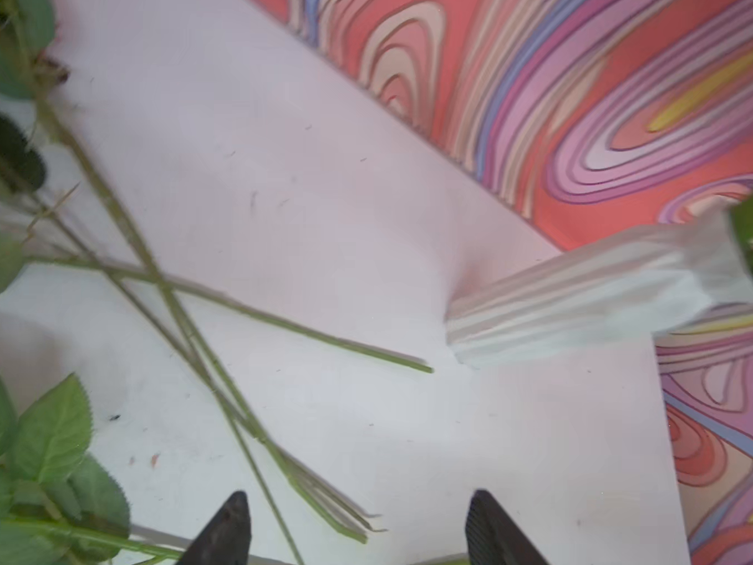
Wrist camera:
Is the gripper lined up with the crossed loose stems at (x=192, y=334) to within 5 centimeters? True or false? false
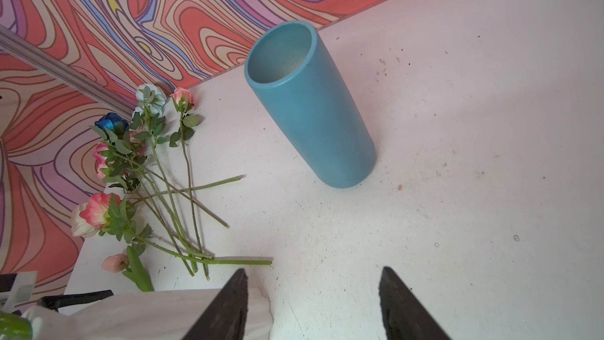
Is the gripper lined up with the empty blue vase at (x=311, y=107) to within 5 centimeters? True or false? true
